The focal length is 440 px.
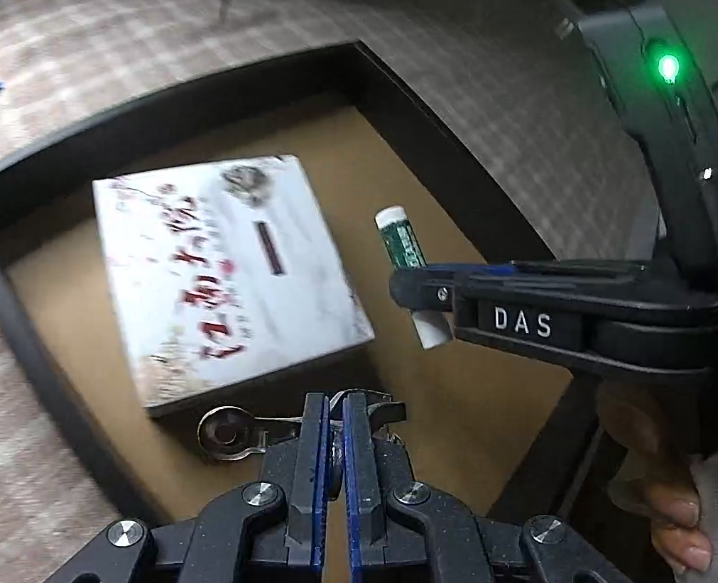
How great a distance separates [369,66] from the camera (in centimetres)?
31.2

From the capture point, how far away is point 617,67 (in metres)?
0.09

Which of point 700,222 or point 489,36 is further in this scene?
point 489,36

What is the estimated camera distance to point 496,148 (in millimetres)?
406

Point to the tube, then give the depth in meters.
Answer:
[402,240], 0.204 meters

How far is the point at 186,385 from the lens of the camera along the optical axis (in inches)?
6.54

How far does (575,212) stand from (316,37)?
32.5 cm

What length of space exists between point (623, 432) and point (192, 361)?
0.564 ft

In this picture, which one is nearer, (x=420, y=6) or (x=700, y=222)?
(x=700, y=222)

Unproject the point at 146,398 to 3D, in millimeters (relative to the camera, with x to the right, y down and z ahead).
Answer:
(-85, 43, 157)

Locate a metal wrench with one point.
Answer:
[231,434]

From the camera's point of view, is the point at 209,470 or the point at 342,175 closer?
the point at 209,470

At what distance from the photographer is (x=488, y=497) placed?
9.88 inches

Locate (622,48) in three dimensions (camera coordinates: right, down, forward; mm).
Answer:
(73, -66, 90)

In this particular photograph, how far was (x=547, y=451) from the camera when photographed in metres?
0.27

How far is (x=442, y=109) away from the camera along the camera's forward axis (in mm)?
392

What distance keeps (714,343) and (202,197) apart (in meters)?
0.21

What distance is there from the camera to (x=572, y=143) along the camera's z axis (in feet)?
1.68

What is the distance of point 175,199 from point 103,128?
0.06 metres
